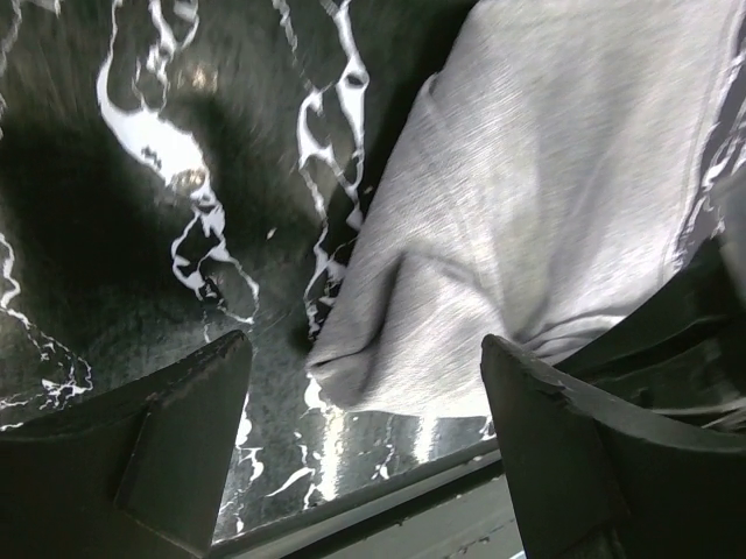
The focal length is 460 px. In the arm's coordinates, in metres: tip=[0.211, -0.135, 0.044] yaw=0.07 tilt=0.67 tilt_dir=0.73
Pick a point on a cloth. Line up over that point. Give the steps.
Cloth: pixel (529, 210)
Where the gripper would land: (319, 296)
Error right in the picture ≈ 0.111 m
Error up in the picture ≈ 0.018 m
Picture right, in the arm's axes = (cos(yaw), sin(yaw)) = (cos(0.07), sin(0.07)) = (0.998, 0.070)
Picture up, in the arm's axes = (-sin(yaw), cos(yaw)) = (-0.070, 0.998)
Move = error right * picture right + error up * picture up = 0.111 * (0.998, 0.070) + 0.018 * (-0.070, 0.998) = (0.110, 0.026) m
New position = tip + move = (0.211, -0.135) + (0.110, 0.026) = (0.321, -0.109) m
Distance to move = sqrt(0.110^2 + 0.026^2) = 0.113 m
Lined up to begin with (within 0.02 m)? 0.113 >= 0.02, so no
